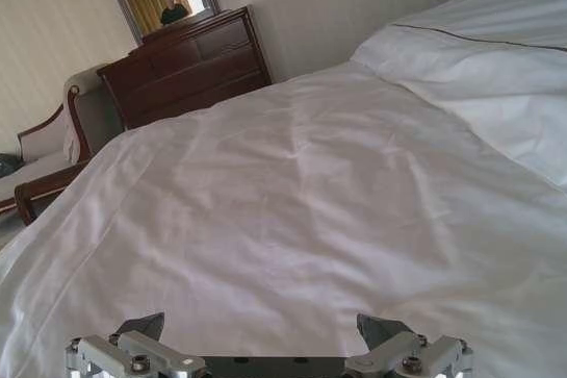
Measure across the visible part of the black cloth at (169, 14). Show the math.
True size ~ 20.1 cm
Endpoints: (160, 19), (184, 8)
Size in pixels = sqrt((184 - 160)**2 + (19 - 8)**2) = 26 px
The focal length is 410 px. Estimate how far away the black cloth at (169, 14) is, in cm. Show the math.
Depth = focal length * true size / size in pixels = 410 * 20.1 / 26 = 317.0 cm
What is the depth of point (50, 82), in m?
3.45
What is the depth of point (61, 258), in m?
0.75
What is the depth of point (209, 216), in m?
0.68
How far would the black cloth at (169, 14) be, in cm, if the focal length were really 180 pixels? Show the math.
Depth = focal length * true size / size in pixels = 180 * 20.1 / 26 = 139.2 cm
